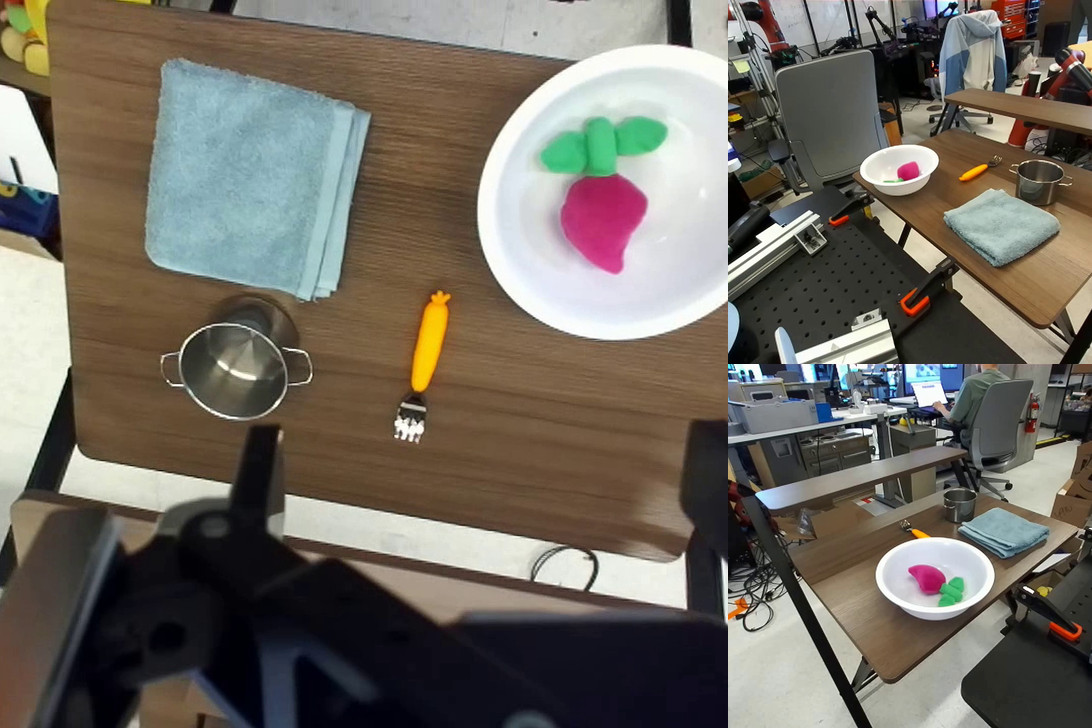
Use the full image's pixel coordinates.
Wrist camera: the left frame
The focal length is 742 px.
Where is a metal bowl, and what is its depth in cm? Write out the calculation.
Location: (232, 369)
Edges: (195, 400), (292, 325)
Apparent size = √((292 - 195)² + (400 - 325)²) = 123 px
Real size ≈ 10.9 cm
Depth = focal length × real size / apparent size = 742 × 10.9 / 123 = 65.8 cm
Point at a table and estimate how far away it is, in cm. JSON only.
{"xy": [542, 436], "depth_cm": 70.0}
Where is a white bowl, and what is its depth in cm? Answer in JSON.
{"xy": [723, 241], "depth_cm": 53.7}
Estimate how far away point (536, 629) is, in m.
0.09
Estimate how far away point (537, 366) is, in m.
0.66
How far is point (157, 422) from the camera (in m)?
0.74
